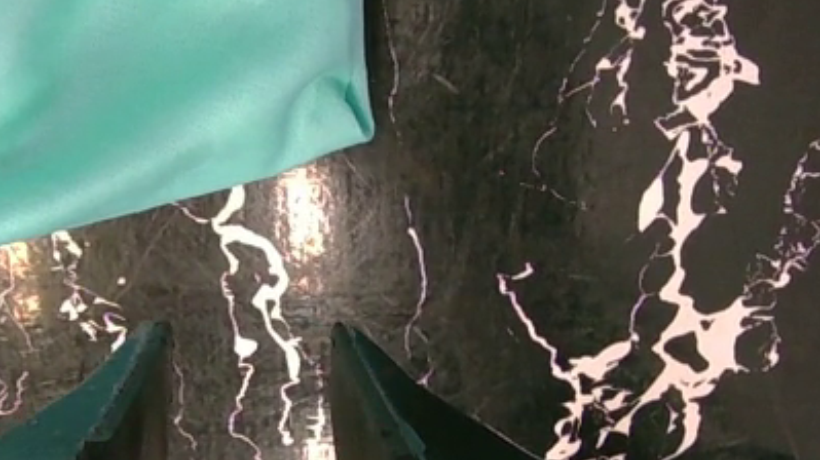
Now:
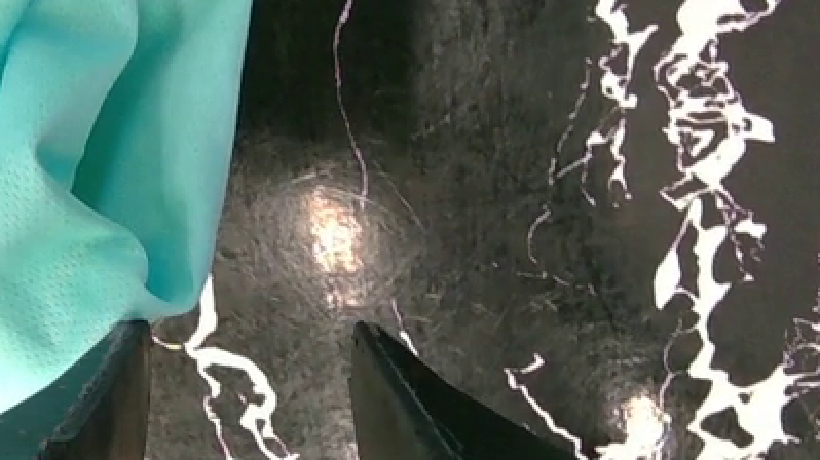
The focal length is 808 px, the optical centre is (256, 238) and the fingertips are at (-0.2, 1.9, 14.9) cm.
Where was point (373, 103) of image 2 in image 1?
[412, 7]
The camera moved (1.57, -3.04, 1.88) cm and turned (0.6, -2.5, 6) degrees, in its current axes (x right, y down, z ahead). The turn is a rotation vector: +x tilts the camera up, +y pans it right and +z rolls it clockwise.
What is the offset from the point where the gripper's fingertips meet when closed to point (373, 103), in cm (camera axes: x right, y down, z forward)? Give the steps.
Same point in image 1: (412, 7)
Lens distortion: small
With the camera's turn undone = (412, 7) rotated by (-0.6, 2.5, -6) degrees = (423, -3)
Shift in y = -3 - 103 = -106 px
Pixels from centre = -3 - 238 = -241 px
Depth = (focal length * move down - pixels from centre * move ahead) / shift = (808 * (-3.04) - (-241) * 1.88) / (-106) = (-2456.32 - (-453.08)) / (-106) = -2003.24 / (-106) = 18.9 cm
Right of the camera = (x - centre x) * depth / focal length = (373 - 256) * 18.9 / 808 = 2.7 cm
Down from the camera = (y - centre y) * depth / focal length = (103 - 238) * 18.9 / 808 = -3.2 cm
Offset = (right, down, depth) - fingertips = (2.7, -3.2, 18.9) - (-0.2, 1.9, 14.9) = (2.9, -5.1, 4.0) cm
Between the fingers? no
